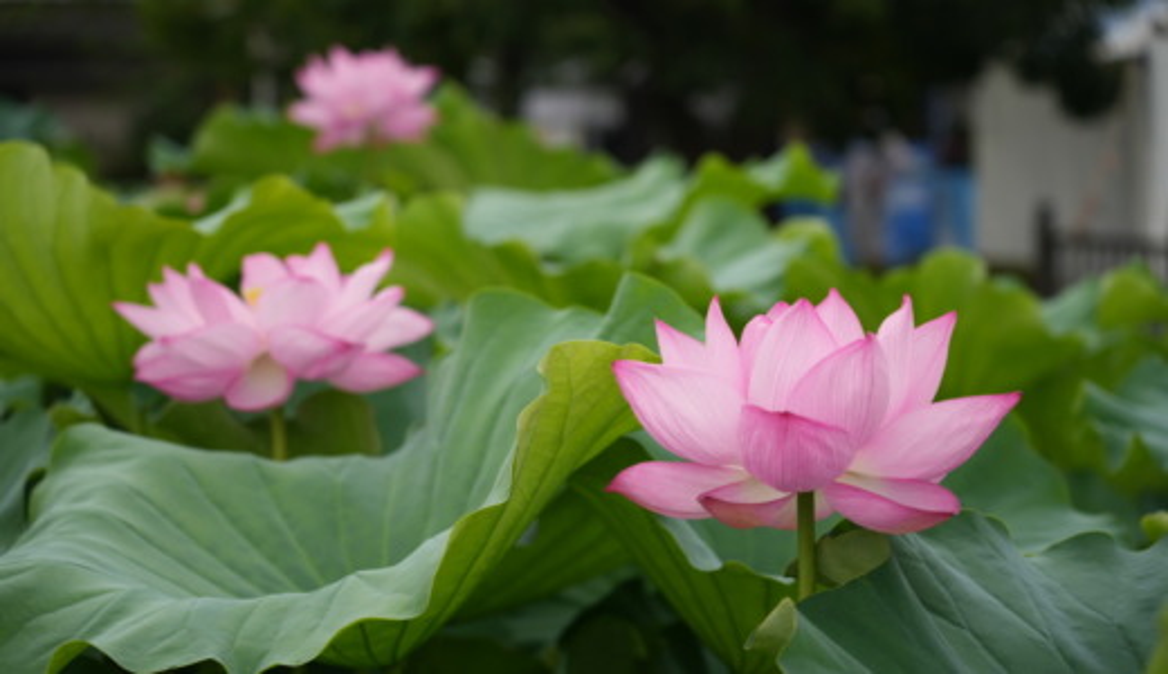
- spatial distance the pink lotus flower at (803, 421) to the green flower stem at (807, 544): 0.08 m
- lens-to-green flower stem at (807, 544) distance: 1.27 m
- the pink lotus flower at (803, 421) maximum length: 0.20 m
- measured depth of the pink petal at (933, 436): 1.25 m
